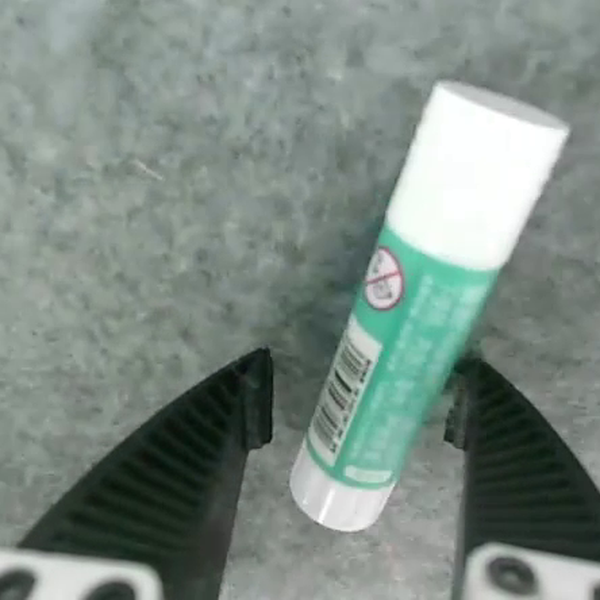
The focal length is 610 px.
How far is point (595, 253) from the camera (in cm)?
10.6
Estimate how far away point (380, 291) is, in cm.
9.6
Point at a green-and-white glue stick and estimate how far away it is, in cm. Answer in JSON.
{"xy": [435, 289], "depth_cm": 9.0}
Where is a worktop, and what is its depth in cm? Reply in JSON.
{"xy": [84, 154], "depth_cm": 10.5}
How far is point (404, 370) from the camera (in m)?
0.098
